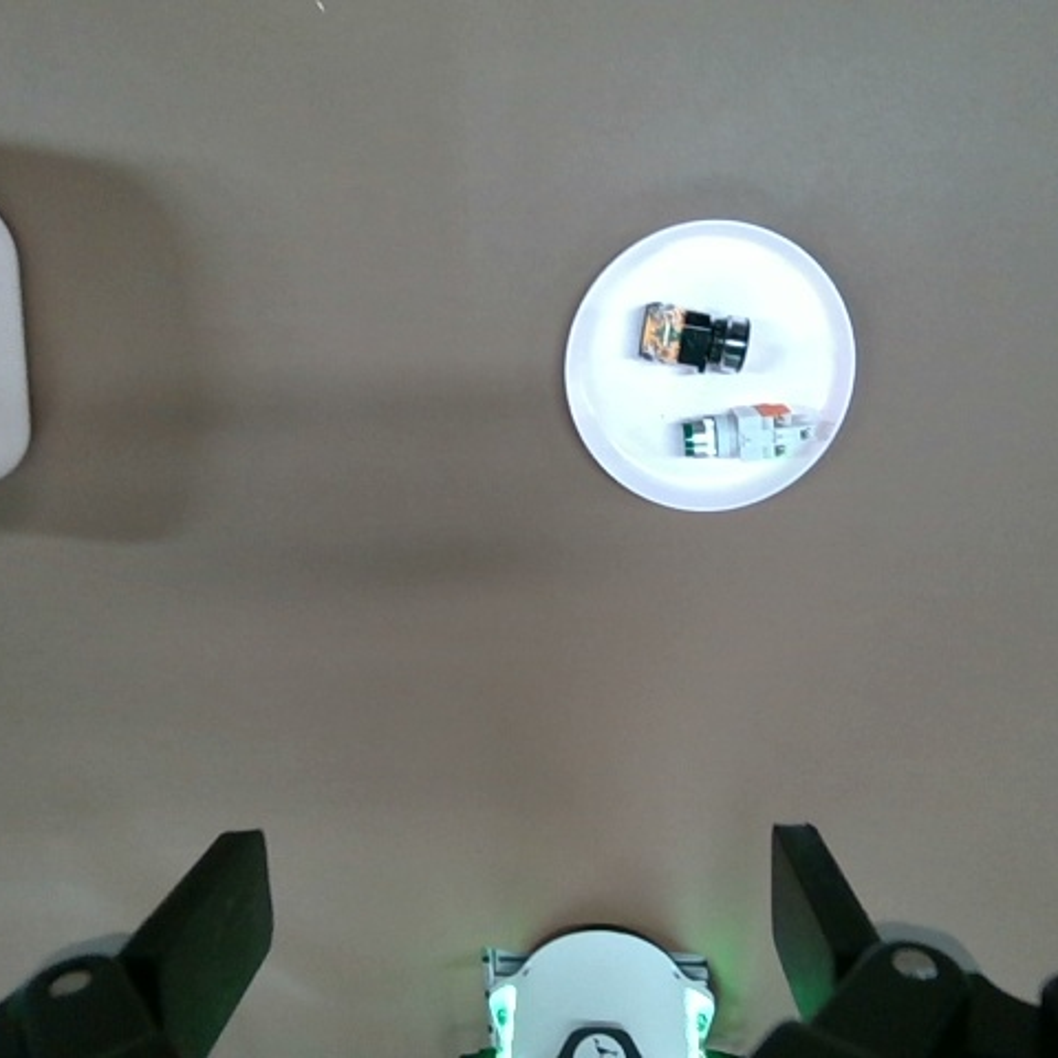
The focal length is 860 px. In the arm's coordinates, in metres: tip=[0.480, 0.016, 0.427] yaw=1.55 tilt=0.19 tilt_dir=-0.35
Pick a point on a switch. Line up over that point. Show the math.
Switch: pixel (688, 338)
Where the gripper would land: (591, 438)
Gap right in the picture ≈ 0.061 m
Gap up in the picture ≈ 0.065 m
Picture right, in the arm's axes = (cos(yaw), sin(yaw)) = (cos(1.55), sin(1.55)) = (0.021, 1.000)
Picture up, in the arm's axes = (-sin(yaw), cos(yaw)) = (-1.000, 0.021)
Move = gap right · picture right + gap up · picture up = 0.061 · (0.021, 1.000) + 0.065 · (-1.000, 0.021) = (-0.064, 0.062) m
New position = tip + move = (0.480, 0.016) + (-0.064, 0.062) = (0.416, 0.078) m
Distance to move = √((-0.064)² + 0.062²) = 0.089 m
Already lined up (within 0.02 m)? 0.089 ≥ 0.02, so no
